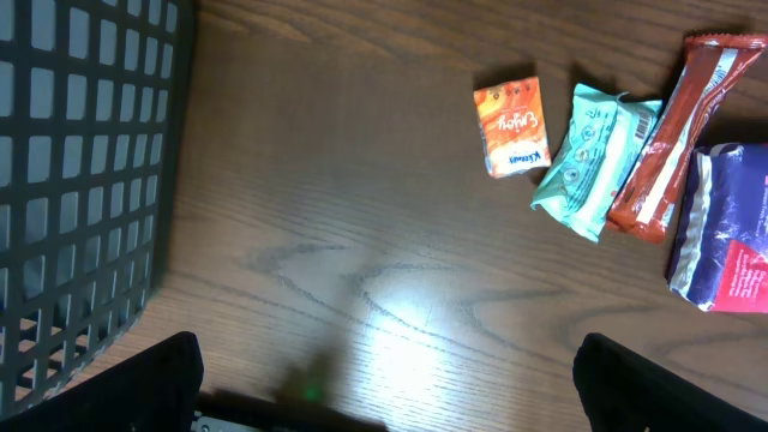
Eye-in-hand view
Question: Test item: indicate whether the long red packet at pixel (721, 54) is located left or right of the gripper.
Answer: right

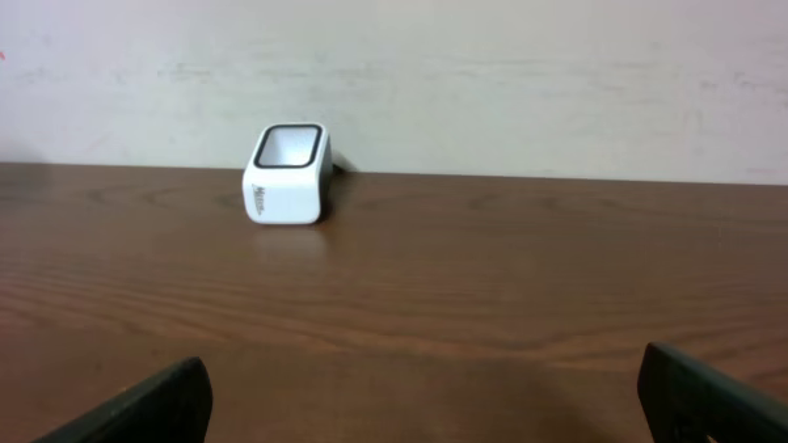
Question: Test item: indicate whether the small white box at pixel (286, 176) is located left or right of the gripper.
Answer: left

